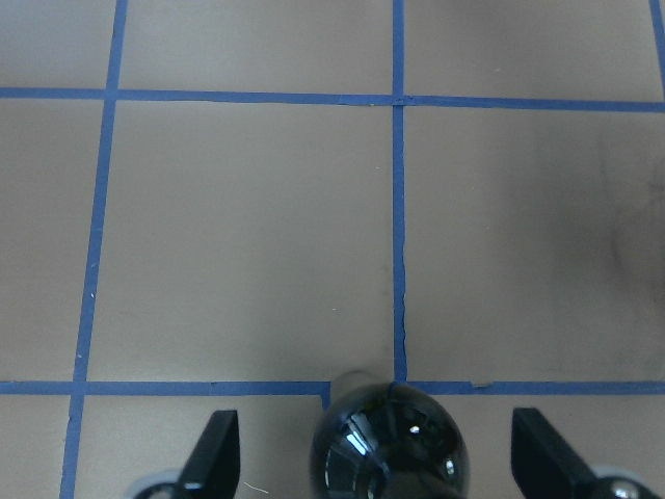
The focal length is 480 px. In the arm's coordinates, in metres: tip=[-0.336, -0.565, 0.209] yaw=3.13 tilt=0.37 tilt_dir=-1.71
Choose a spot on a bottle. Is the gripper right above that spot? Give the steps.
Bottle: at (387, 442)
Going straight down, the gripper lands at: (359, 413)
Error right in the image ~ 0.009 m
Error up in the image ~ -0.011 m
Image right, in the arm's axes = (cos(yaw), sin(yaw)) = (cos(3.13), sin(3.13)) = (-1.000, 0.012)
Image up, in the arm's axes = (-sin(yaw), cos(yaw)) = (-0.012, -1.000)
Move = error right * image right + error up * image up = 0.009 * (-1.000, 0.012) + (-0.011) * (-0.012, -1.000) = (-0.009, 0.011) m
Target = tip + move = (-0.336, -0.565) + (-0.009, 0.011) = (-0.345, -0.554) m
Distance to move = sqrt((-0.009)**2 + 0.011**2) = 0.014 m
Lined up (within 0.02 m)? 0.014 < 0.02, so yes
